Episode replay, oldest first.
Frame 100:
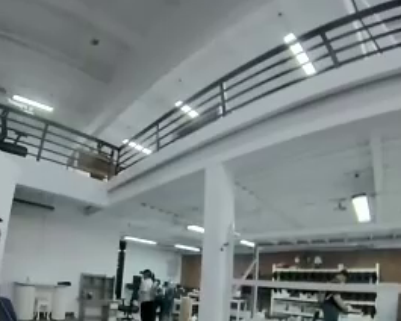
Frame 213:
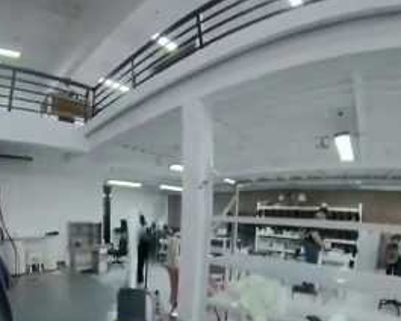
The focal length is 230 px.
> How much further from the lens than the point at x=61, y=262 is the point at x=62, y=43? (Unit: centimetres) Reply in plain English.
The depth of the point at x=62, y=43 exceeds that of the point at x=61, y=262 by 134 centimetres.
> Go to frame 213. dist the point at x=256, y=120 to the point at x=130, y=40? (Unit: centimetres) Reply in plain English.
The segment joining the point at x=256, y=120 and the point at x=130, y=40 has a length of 480 centimetres.
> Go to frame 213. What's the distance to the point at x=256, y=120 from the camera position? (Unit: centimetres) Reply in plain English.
The camera sees the point at x=256, y=120 at a depth of 366 centimetres.
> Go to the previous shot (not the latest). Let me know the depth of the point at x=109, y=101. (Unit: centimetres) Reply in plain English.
From where the picture was taken, the point at x=109, y=101 is about 589 centimetres away.
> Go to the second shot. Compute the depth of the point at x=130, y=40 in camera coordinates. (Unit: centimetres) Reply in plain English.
The range from the camera to the point at x=130, y=40 is 645 centimetres.
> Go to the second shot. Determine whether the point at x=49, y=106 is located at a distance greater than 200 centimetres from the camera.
yes
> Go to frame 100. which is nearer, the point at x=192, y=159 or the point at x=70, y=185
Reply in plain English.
Of the point at x=70, y=185 and the point at x=192, y=159, the one nearer the lens is the point at x=192, y=159.
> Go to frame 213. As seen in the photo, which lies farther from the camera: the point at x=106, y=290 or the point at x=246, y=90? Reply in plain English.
Depth comparison of the point at x=106, y=290 and the point at x=246, y=90: the farther is the point at x=106, y=290.
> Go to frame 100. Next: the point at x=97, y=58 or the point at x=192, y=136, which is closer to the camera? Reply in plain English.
Measured from the camera, the closer of the point at x=97, y=58 and the point at x=192, y=136 is the point at x=192, y=136.
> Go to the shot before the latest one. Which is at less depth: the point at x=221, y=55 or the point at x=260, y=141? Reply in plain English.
Of the point at x=221, y=55 and the point at x=260, y=141, the camera is closer to the point at x=260, y=141.
